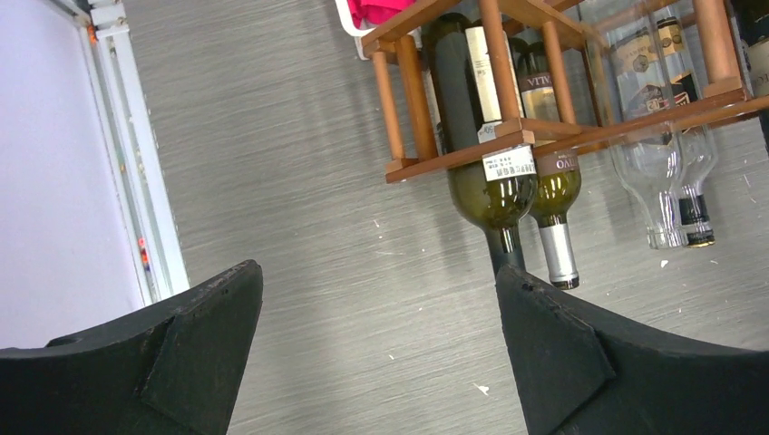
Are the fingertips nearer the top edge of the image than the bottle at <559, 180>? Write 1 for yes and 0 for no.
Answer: 0
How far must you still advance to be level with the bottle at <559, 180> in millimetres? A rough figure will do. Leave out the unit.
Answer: 199
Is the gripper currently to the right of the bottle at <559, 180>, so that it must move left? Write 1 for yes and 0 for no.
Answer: 0
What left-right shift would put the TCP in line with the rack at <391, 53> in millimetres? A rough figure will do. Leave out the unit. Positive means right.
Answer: +9
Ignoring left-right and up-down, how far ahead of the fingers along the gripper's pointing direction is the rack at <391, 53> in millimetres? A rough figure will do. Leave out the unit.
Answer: 246
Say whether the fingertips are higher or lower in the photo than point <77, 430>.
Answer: higher
